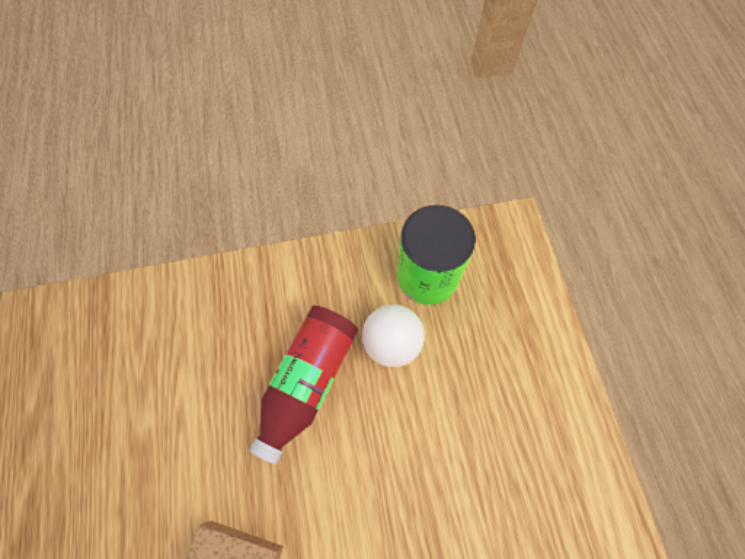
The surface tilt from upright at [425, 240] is 90°.
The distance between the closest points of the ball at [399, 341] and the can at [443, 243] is 0.02 m.
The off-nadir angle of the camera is 21°.
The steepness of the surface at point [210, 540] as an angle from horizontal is 0°.
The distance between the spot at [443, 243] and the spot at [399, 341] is 0.11 m.
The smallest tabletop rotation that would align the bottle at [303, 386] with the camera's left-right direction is 65°.
